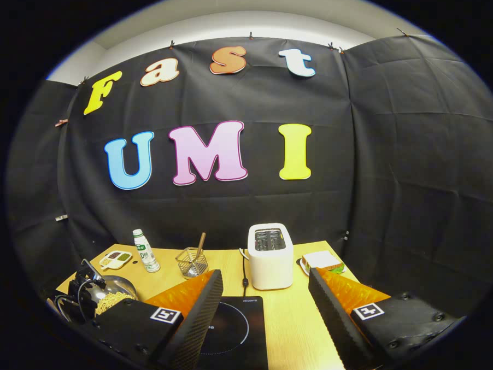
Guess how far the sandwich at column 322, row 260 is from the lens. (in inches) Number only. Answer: 19.4
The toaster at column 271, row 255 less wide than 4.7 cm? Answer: no
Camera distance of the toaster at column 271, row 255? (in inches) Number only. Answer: 15.9
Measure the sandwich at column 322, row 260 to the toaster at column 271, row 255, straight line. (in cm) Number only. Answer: 19.9
